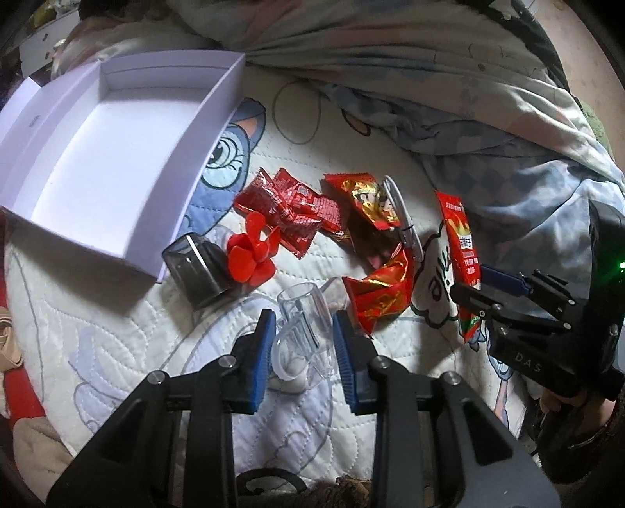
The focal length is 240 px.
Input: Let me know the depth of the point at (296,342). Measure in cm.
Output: approx. 13.9 cm
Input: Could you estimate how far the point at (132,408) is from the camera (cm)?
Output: approx. 4.7 cm
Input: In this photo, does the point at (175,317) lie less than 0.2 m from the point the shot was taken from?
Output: yes
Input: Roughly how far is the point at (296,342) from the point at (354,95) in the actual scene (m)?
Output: approx. 0.263 m
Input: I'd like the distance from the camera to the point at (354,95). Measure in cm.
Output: approx. 22.9 cm
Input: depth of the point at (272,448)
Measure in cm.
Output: approx. 12.6 cm
